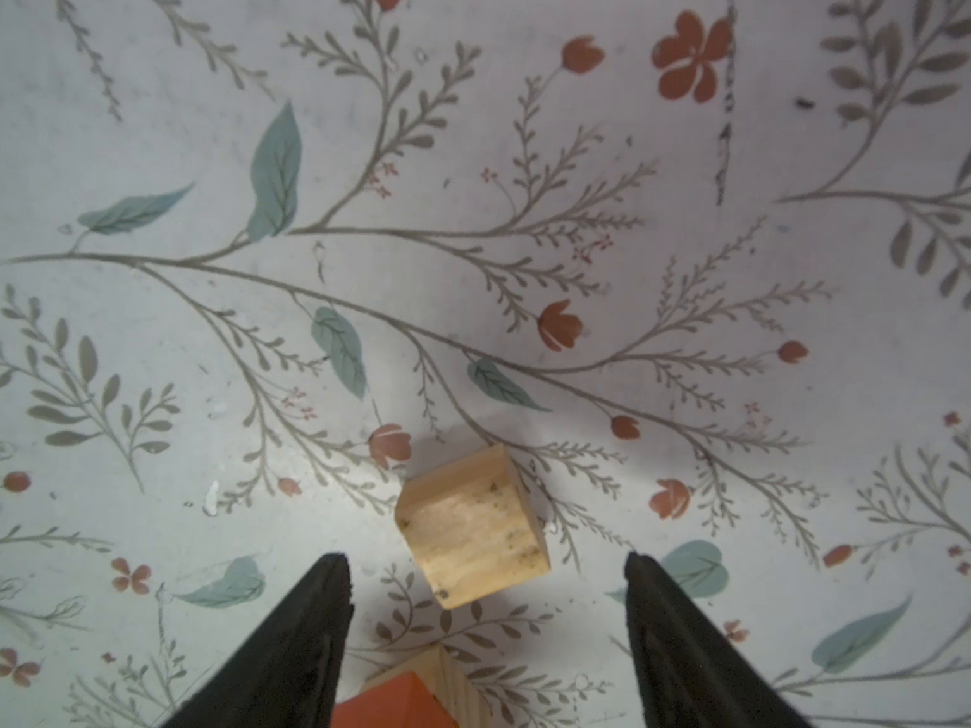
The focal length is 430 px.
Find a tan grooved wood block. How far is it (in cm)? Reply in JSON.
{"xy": [464, 515], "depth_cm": 10.2}
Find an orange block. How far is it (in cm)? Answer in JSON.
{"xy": [397, 705], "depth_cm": 10.6}
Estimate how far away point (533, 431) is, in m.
0.11
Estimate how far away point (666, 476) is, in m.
0.12
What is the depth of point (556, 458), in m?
0.11
